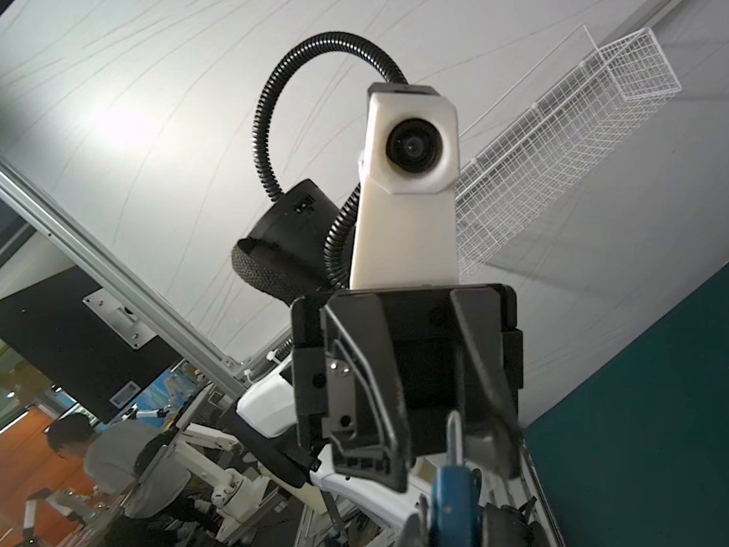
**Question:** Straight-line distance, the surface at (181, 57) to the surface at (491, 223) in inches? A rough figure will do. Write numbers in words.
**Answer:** twenty inches

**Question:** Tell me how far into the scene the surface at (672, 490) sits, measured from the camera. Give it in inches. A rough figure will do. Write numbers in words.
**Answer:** eighteen inches

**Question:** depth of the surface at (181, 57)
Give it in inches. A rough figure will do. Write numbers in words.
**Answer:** twenty-seven inches

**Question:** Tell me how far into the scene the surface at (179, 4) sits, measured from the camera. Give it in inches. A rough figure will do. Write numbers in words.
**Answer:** twenty-six inches

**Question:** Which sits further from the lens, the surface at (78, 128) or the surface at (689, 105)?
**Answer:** the surface at (78, 128)

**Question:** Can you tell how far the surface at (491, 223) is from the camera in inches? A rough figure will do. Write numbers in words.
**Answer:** twenty-seven inches

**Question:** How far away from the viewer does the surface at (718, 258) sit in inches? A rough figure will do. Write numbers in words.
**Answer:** twenty-six inches

